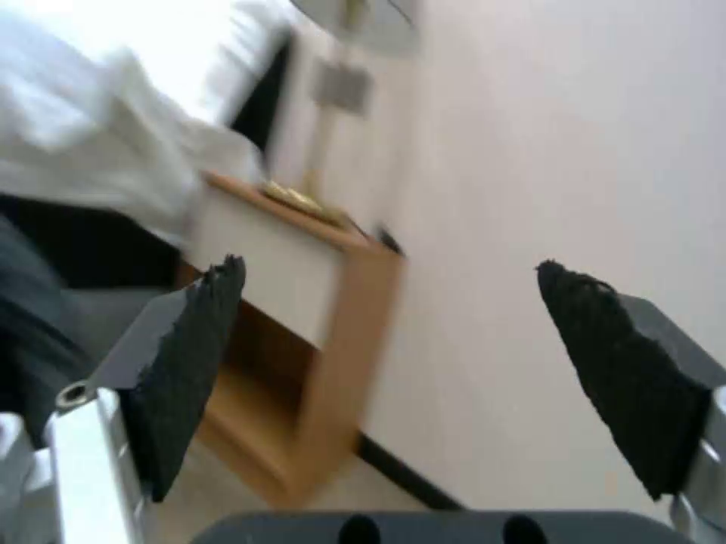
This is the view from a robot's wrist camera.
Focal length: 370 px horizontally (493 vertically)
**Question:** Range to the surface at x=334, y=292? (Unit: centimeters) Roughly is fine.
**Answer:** 68 centimeters

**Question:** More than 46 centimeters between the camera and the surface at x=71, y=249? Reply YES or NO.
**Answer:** YES

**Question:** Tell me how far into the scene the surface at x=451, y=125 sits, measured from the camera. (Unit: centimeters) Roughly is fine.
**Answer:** 94 centimeters

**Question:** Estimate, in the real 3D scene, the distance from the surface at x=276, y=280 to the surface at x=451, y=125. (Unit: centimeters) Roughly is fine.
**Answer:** 53 centimeters

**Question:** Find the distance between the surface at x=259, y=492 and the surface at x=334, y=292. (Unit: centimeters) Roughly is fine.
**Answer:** 36 centimeters

